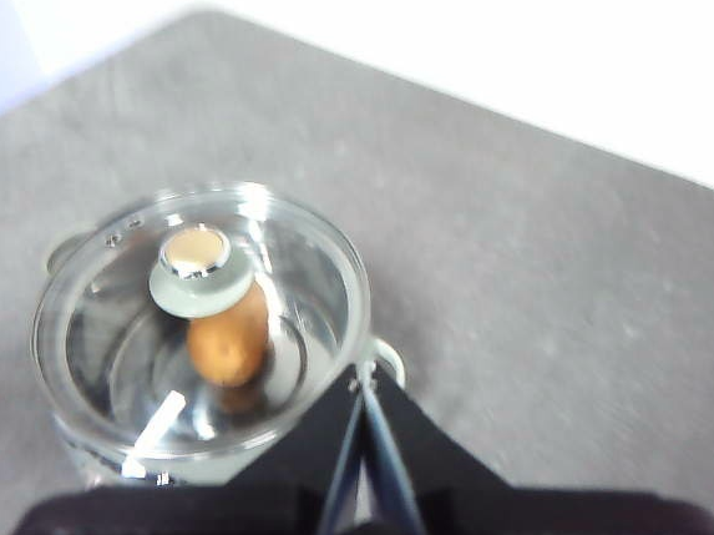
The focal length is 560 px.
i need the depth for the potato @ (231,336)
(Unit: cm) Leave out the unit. 43.5
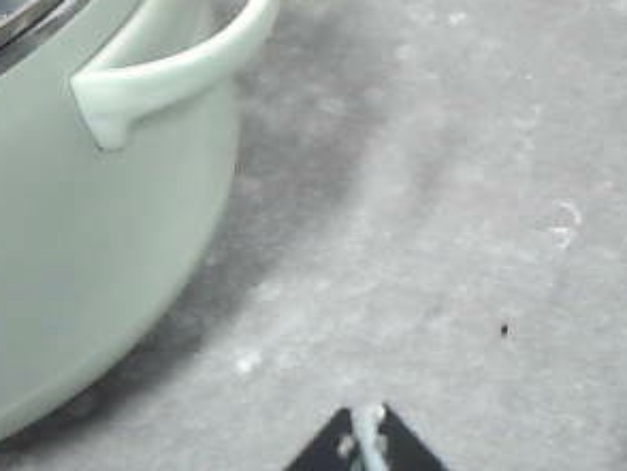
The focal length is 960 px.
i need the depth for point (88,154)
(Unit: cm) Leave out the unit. 25.1
